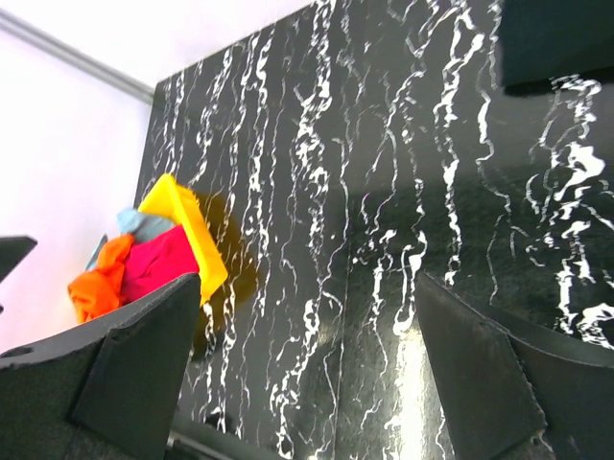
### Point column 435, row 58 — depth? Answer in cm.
47.1

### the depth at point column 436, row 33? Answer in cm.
47.8

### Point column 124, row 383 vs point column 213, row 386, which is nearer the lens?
point column 124, row 383

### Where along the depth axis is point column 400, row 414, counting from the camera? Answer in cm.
40.5

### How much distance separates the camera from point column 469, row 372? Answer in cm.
10.1

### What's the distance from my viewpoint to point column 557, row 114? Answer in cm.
37.3

